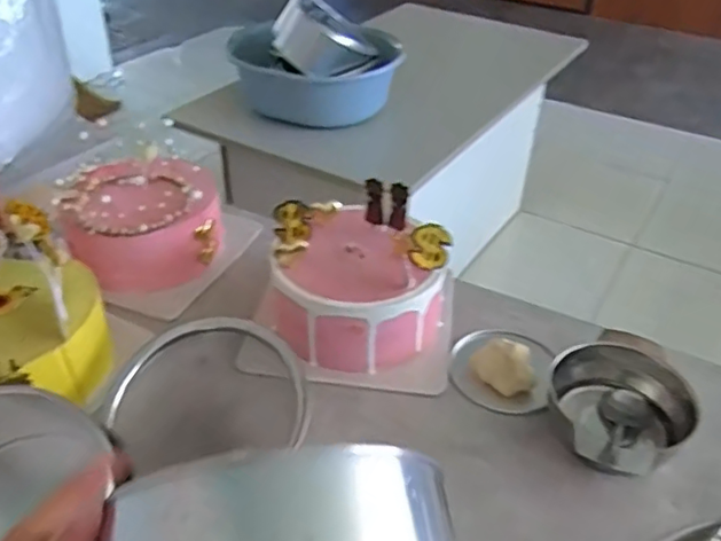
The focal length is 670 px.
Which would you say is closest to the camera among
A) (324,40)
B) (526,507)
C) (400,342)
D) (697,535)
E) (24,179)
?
(697,535)

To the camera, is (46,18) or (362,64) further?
(362,64)

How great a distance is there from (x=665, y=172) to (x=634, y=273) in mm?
569

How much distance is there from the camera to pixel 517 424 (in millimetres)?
636

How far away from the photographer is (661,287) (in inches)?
62.67

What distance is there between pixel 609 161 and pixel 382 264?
64.37 inches

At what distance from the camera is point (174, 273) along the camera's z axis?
78.4cm

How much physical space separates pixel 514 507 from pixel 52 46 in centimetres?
92.6

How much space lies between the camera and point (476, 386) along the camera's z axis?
0.653 meters

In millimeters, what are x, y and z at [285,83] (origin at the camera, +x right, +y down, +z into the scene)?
(-131, -329, 1183)

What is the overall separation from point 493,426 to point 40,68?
0.832 m

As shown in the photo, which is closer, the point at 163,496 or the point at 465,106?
the point at 163,496

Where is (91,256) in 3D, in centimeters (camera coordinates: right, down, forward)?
(-31.0, -1.7, 77.5)

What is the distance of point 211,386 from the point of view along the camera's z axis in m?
0.673

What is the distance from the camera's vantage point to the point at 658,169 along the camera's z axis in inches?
79.46

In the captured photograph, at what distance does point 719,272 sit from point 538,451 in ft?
3.894

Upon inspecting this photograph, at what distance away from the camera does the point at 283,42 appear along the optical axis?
1.140 metres

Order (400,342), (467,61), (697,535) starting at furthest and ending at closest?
(467,61)
(400,342)
(697,535)

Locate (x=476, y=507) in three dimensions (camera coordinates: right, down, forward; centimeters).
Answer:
(10.0, 20.4, 58.2)

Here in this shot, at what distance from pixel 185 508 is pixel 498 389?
1.487 ft

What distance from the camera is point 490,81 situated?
67.15 inches

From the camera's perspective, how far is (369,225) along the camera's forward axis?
72.6cm

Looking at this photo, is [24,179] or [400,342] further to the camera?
[24,179]
